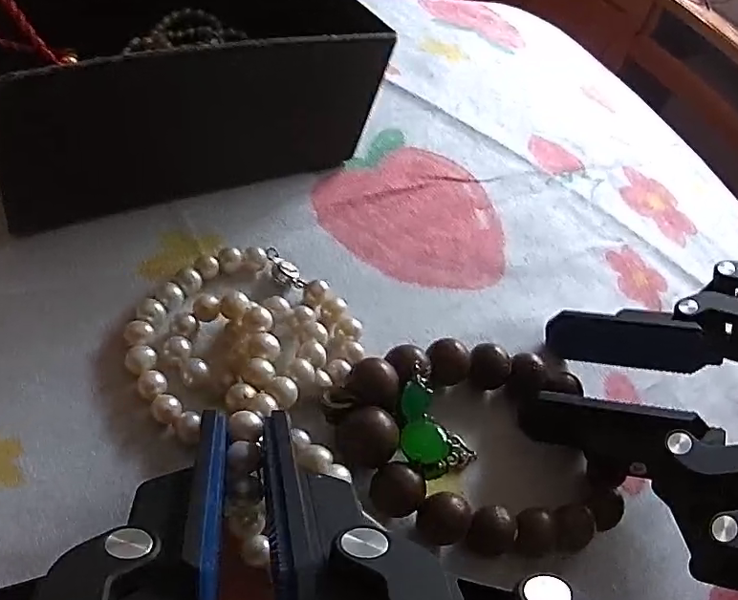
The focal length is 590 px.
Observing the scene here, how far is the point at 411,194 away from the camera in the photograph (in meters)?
0.220

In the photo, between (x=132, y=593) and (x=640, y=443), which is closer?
(x=132, y=593)

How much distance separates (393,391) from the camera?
0.147m

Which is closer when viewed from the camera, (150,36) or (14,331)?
(14,331)

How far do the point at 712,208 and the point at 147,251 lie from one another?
12.76 inches

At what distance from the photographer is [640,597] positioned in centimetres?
14.7

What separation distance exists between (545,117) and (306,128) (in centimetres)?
17.1

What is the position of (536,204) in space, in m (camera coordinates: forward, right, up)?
(0.246, 0.074, 0.040)

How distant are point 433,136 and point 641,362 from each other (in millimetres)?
132

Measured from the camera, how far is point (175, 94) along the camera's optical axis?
5.75 inches

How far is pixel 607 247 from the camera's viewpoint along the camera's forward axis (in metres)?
0.245

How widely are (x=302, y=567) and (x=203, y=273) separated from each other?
10.3cm

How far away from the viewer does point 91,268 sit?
15.3cm

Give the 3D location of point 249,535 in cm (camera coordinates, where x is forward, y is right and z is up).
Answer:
(11.9, -2.4, -5.1)

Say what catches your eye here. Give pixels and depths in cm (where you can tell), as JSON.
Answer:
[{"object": "open black box", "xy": [170, 131], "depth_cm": 15.5}, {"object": "white pearl necklace", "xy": [235, 340]}]

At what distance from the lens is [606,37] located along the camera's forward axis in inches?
47.39

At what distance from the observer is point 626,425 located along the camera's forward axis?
0.147 m

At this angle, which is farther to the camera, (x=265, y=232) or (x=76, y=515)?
(x=265, y=232)
